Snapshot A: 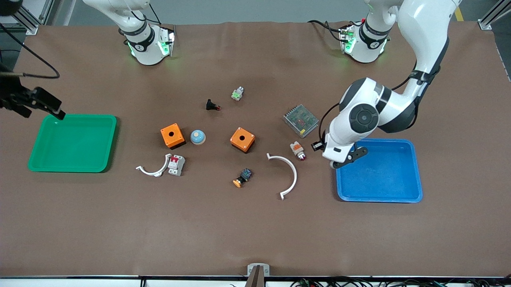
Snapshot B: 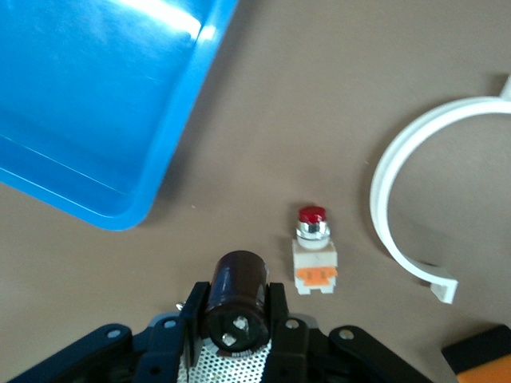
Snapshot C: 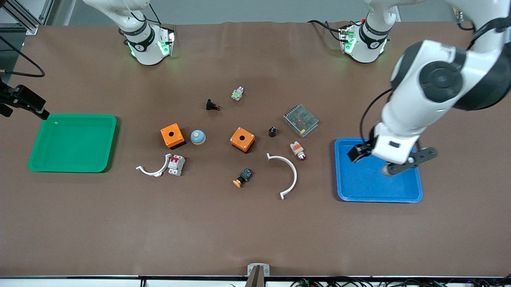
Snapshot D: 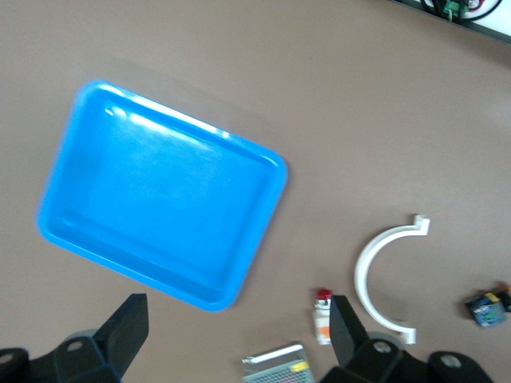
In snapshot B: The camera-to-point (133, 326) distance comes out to 340 millimeters.
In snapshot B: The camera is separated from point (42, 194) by 259 millimeters.
